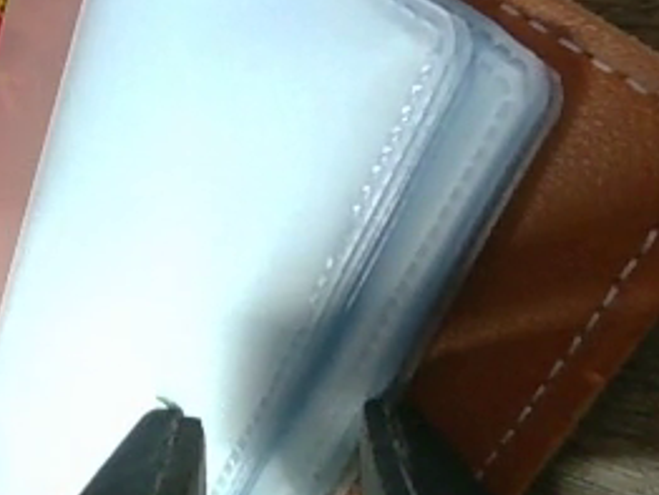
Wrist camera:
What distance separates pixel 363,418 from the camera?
9.3 cm.
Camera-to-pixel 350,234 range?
8.9 cm.
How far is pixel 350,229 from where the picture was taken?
8.9 cm.
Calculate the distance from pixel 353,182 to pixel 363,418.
2.2 cm.
